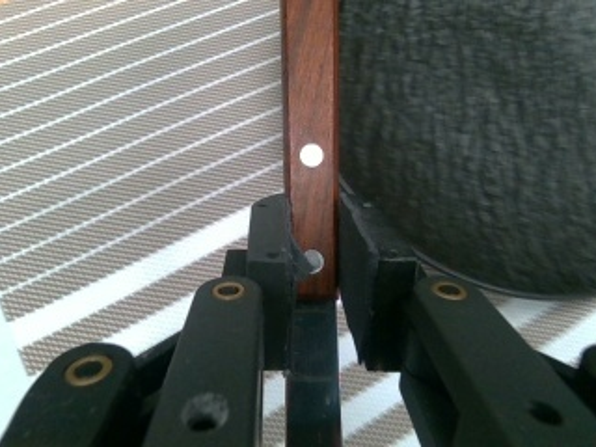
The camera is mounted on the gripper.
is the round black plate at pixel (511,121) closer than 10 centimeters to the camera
No
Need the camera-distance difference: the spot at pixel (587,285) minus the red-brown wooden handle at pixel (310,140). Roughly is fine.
Around 7 centimeters
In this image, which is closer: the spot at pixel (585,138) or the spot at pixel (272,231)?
The spot at pixel (272,231)
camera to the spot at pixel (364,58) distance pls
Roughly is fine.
Around 19 centimeters
